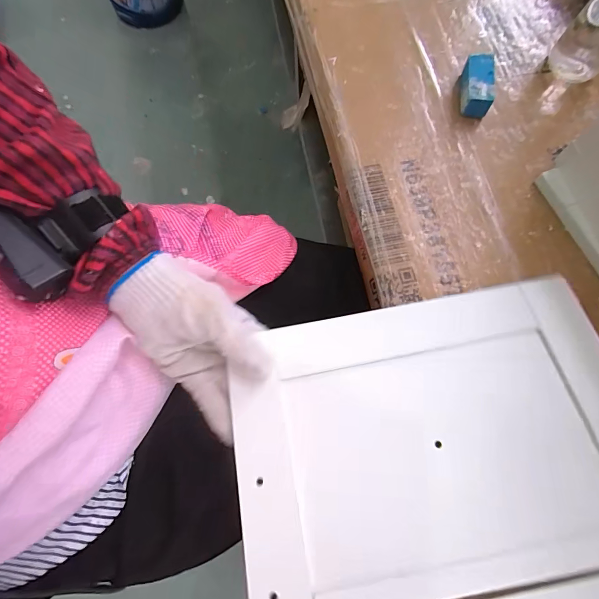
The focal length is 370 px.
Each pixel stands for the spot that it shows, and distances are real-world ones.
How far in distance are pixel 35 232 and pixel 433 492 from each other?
0.325m

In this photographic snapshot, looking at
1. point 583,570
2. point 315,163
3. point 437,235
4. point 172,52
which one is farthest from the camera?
point 172,52

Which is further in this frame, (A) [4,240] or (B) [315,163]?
(B) [315,163]

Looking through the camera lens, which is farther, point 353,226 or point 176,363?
point 353,226

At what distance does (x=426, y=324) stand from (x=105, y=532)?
0.990 ft

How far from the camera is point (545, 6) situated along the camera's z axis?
392 millimetres

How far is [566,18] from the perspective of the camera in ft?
1.254

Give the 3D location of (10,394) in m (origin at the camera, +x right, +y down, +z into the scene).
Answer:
(-0.182, 0.060, 0.232)

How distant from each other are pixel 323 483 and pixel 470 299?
183mm

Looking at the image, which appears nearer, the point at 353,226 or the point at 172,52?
the point at 353,226

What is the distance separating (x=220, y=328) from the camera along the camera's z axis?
0.910 ft

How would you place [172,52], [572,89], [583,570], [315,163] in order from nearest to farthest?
[583,570]
[572,89]
[315,163]
[172,52]

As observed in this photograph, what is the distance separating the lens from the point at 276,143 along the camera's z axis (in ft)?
3.853

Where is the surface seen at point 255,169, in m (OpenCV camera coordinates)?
(-0.144, -0.427, 1.207)

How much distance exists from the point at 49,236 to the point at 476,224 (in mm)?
347

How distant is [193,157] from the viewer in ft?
4.092

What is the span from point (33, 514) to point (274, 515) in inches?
6.45

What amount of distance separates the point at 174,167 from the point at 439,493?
1305 millimetres

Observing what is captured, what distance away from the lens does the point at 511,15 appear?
39.0 centimetres

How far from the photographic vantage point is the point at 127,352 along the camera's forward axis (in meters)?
0.295

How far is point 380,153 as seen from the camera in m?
0.355

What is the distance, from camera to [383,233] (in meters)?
0.332

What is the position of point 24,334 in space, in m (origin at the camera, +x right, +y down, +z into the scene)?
(-0.179, 0.023, 0.239)
